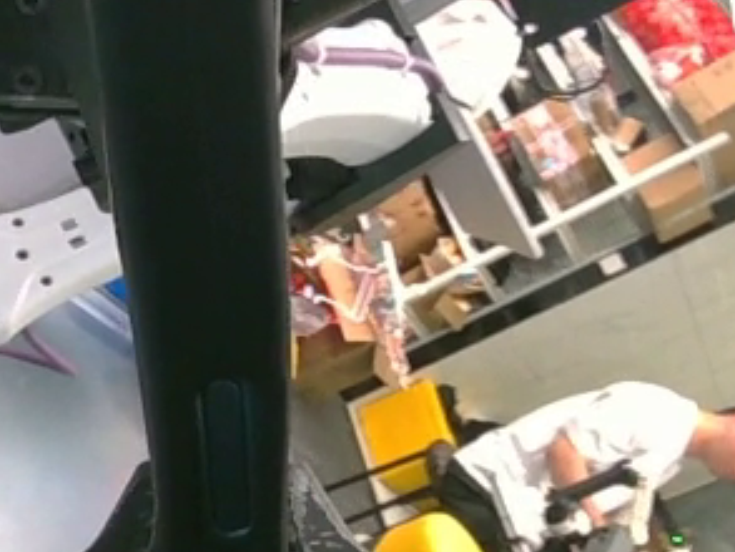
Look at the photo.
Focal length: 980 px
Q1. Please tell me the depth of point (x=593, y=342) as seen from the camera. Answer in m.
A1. 4.441 m.

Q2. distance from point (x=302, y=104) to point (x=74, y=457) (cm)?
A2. 44.8 cm.

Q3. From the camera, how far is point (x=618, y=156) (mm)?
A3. 4208 mm.

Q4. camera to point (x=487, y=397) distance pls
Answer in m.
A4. 4.524 m.

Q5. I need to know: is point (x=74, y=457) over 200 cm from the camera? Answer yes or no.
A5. No.

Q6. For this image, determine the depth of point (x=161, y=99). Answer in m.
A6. 0.068 m.

